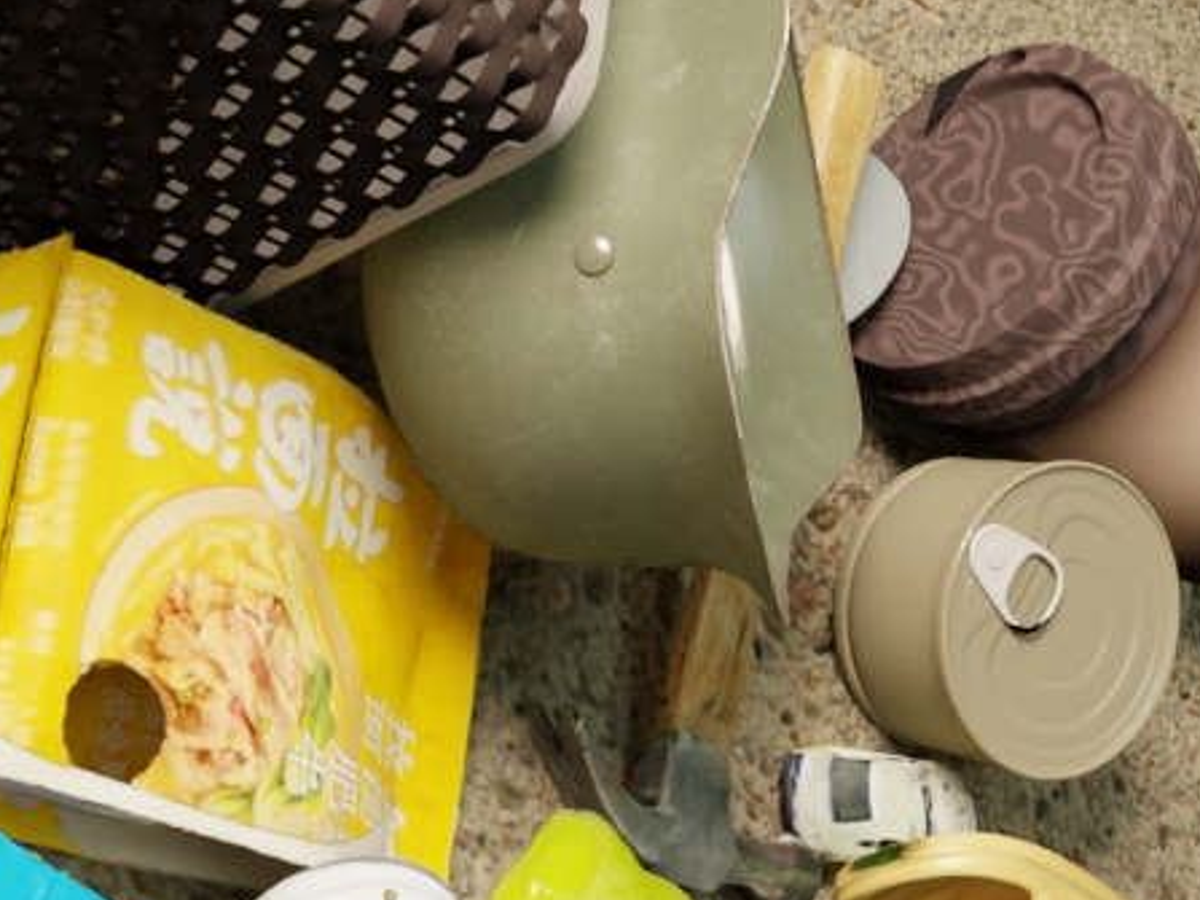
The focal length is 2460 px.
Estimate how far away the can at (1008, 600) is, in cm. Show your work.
Edge pixels: (833, 619), (1180, 619)
Actual size: about 14.2 cm
Apparent size = 1180 - 833 = 347 px
Distance = focal length * actual size / apparent size = 2460 * 14.2 / 347 = 100.7 cm
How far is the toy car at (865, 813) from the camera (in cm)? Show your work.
Edge pixels: (780, 816), (970, 794)
Actual size: about 7.6 cm
Apparent size = sqrt((970 - 780)^2 + (816 - 794)^2) = 191 px
Distance = focal length * actual size / apparent size = 2460 * 7.6 / 191 = 97.9 cm
